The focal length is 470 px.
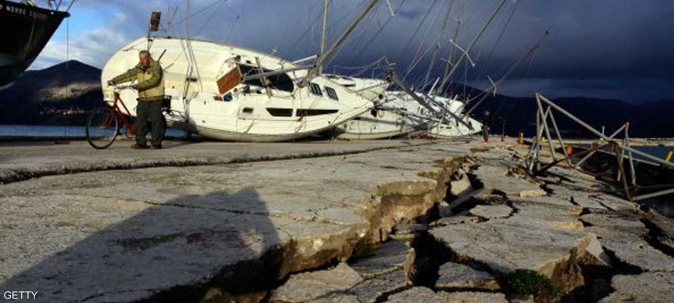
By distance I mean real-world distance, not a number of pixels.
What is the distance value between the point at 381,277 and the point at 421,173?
3.29 meters

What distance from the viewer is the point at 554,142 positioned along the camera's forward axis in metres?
27.9

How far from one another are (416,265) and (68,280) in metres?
1.95

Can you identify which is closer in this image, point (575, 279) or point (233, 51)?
point (575, 279)

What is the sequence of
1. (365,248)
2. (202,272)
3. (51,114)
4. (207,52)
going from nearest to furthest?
(202,272), (365,248), (51,114), (207,52)

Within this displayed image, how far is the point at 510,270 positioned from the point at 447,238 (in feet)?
2.19

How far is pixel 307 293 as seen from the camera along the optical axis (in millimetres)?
2041

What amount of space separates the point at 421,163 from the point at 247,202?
4.04 meters

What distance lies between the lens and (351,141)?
16.7m

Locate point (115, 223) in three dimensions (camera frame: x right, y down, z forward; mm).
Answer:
(-1116, 362, 2373)

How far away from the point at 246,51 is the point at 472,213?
10957 millimetres

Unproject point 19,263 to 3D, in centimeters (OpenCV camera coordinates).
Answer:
(-117, 41, 174)

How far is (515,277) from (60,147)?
7178mm

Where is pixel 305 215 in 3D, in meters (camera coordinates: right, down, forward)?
(-0.19, 0.39, 2.87)

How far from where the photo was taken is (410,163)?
676cm

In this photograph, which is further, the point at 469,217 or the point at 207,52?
the point at 207,52

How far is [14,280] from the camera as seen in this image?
159 centimetres

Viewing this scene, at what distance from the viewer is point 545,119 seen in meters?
7.26

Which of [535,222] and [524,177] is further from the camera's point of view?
[524,177]

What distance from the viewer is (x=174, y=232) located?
2.28 metres

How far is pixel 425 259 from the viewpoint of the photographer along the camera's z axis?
9.99 ft

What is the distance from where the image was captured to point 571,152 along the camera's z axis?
17.6 m

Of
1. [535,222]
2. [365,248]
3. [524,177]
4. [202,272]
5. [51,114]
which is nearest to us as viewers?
[202,272]
